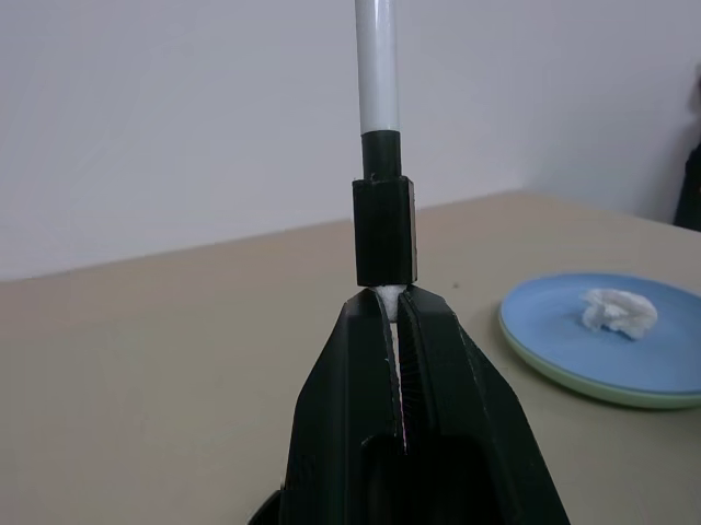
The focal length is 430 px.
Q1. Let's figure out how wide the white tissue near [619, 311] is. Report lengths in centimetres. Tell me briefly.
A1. In reality, the white tissue near [619, 311] is 3.7 cm wide.

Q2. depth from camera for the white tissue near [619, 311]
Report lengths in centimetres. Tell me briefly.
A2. The white tissue near [619, 311] sits 37.8 cm from the camera.

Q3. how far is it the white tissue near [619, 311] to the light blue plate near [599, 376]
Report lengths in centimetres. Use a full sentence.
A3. The segment joining the white tissue near [619, 311] and the light blue plate near [599, 376] has a length of 7.6 cm.

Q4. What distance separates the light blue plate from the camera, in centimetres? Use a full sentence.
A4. The camera is separated from the light blue plate by 33.6 cm.

